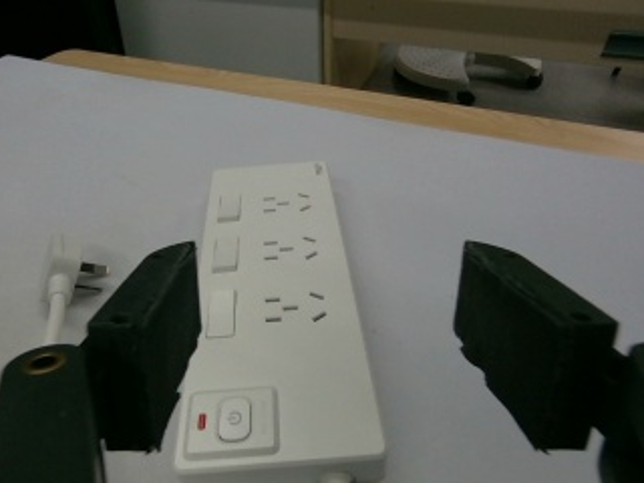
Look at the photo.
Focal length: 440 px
Operator: Tell me how far into the scene the point at x=413, y=316 sits, measured from the camera.
Robot: about 25.1 centimetres
Operator: Looking at this photo, is the point at x=81, y=314 or the point at x=212, y=389 farther from where the picture was taken?
Robot: the point at x=81, y=314
Operator: The point at x=184, y=83 vs the point at x=244, y=327: is the first one farther from the camera? (yes/no)
Robot: yes
Operator: Tell me how far into the scene the point at x=630, y=323 sits, measured from the camera.
Robot: about 24.8 centimetres
Operator: Depth estimate for the point at x=119, y=373, please.
Robot: about 6.8 centimetres
